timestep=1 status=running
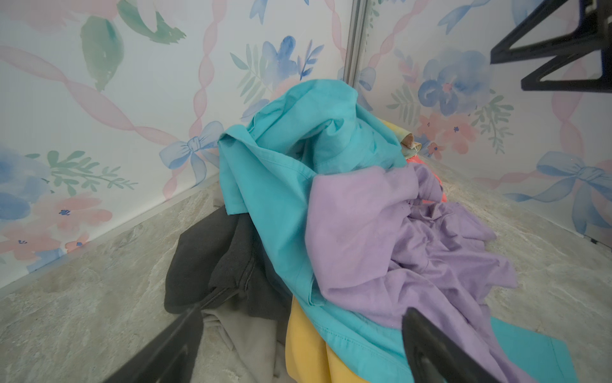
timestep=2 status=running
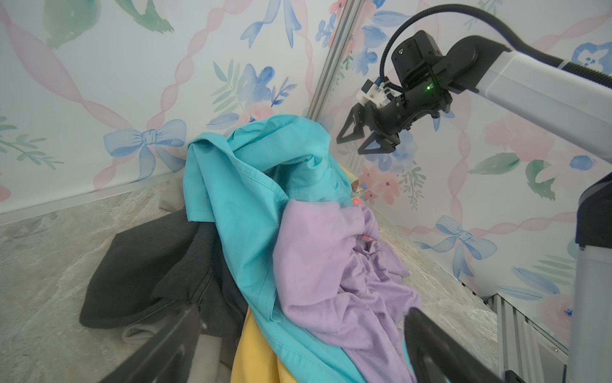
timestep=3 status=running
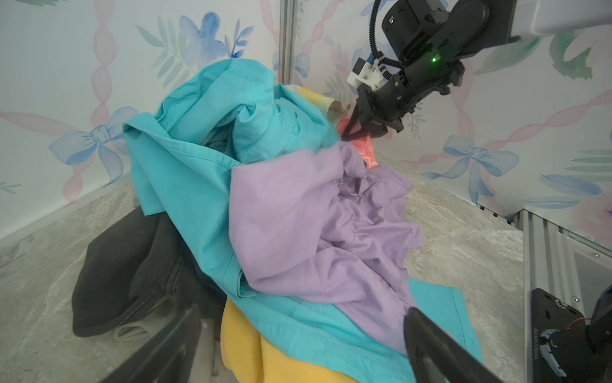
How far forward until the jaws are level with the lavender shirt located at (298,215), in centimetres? 15.9
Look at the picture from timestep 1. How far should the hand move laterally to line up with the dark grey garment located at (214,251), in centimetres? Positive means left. 12.8
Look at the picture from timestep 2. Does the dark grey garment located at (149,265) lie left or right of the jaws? left
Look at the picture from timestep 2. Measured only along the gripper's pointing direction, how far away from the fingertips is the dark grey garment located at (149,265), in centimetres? 16.2
